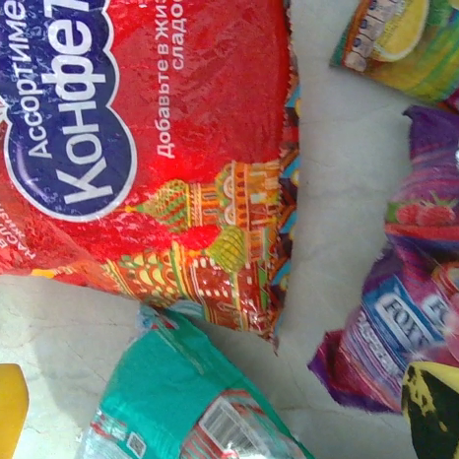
fingertips to the fruit packet at (x=444, y=300) along approach axis (inches): 2.4
the glossy red chip bag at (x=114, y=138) horizontal side vs hand: left
wrist cam up-down from the gripper axis to the glossy red chip bag (inches; count down as positive): -1.4
the fruit packet at (x=444, y=300) horizontal side vs hand: right
